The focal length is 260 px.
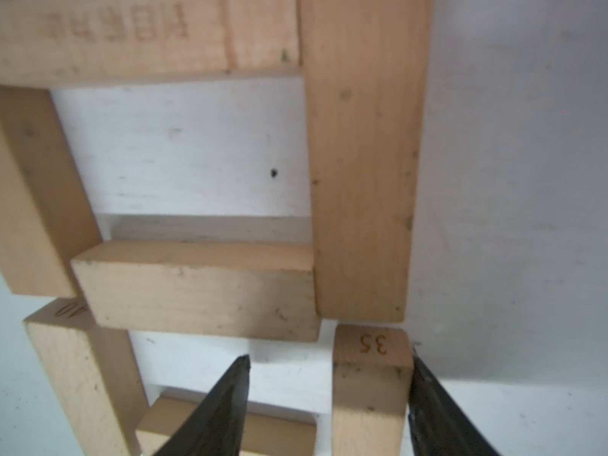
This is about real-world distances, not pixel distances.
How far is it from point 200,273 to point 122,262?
23 millimetres

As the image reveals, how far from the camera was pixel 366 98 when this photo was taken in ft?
0.166

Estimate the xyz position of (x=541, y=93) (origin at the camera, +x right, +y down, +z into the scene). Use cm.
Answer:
(5.3, -2.8, 5.3)

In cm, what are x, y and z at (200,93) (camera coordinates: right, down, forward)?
(-2.6, -3.2, 6.7)

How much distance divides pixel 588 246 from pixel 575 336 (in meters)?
0.029

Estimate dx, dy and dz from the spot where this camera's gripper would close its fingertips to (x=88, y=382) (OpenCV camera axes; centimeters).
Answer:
(-8.8, 0.3, 0.7)

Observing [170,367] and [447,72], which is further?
[170,367]

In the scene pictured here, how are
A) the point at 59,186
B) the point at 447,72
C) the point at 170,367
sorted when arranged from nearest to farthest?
1. the point at 447,72
2. the point at 59,186
3. the point at 170,367

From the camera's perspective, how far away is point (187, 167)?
75mm

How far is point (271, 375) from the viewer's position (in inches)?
4.08

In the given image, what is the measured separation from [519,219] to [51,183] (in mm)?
127

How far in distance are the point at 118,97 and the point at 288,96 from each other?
46mm

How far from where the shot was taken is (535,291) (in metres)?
0.069

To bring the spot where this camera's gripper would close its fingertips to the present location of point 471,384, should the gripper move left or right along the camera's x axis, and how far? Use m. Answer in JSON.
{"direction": "right", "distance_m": 0.051}

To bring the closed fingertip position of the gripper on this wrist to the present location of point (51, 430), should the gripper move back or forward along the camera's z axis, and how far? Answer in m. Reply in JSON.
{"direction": "forward", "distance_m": 0.058}

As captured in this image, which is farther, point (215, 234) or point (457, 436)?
point (215, 234)

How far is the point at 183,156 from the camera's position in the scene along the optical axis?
2.92 inches

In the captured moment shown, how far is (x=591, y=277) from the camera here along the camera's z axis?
0.214 ft

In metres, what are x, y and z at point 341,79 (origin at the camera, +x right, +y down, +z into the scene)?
(0.008, -0.027, 0.050)

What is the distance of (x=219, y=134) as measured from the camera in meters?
0.070

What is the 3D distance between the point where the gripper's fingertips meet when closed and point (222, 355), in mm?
40

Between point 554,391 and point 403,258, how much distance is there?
0.076 m

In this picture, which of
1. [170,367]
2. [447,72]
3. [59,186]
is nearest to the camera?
[447,72]

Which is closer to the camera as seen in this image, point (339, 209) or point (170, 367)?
point (339, 209)

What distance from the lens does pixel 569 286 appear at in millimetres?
67

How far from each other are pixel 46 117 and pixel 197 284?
0.059 metres

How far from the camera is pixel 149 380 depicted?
0.114 metres
